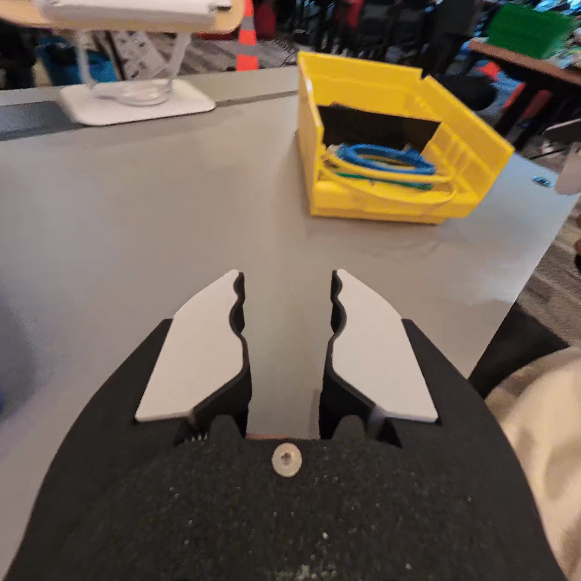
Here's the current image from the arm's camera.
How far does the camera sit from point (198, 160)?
36 cm
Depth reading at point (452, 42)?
144 cm
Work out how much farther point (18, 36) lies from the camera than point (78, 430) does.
101 cm
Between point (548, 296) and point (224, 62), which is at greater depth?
Point (224, 62)
